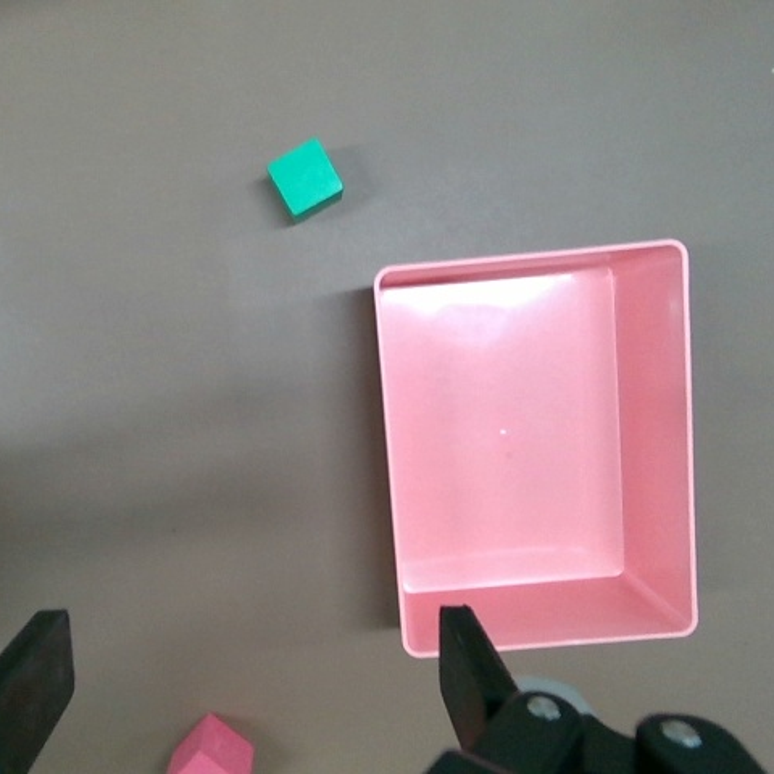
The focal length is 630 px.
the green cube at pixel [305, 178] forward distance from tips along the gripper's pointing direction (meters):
0.395
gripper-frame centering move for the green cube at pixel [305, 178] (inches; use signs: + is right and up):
+0.8, +7.7
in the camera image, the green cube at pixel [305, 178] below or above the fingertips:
above
